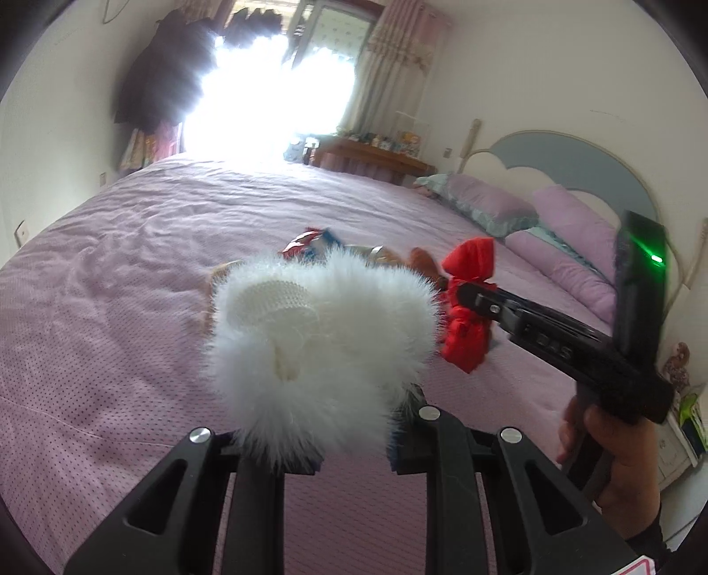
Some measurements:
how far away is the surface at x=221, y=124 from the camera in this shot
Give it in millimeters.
1980
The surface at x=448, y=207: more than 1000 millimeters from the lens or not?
yep
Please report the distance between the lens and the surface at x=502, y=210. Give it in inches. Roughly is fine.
44
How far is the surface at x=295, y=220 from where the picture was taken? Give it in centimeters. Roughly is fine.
51
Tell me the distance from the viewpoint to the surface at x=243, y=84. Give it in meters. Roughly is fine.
1.81
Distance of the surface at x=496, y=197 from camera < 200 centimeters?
yep
